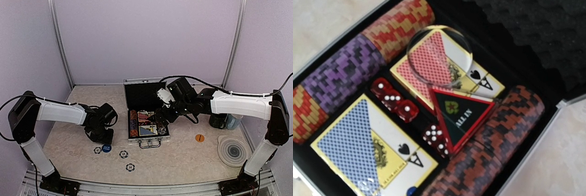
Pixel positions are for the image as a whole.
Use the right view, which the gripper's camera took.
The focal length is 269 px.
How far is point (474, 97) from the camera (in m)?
0.242
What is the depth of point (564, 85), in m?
0.245
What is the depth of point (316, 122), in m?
0.209
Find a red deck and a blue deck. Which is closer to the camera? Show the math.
Red deck: at (425, 63), depth ≈ 24.5 cm
Blue deck: at (351, 142), depth ≈ 21.5 cm
Depths: 21.5 < 24.5
Answer: blue deck
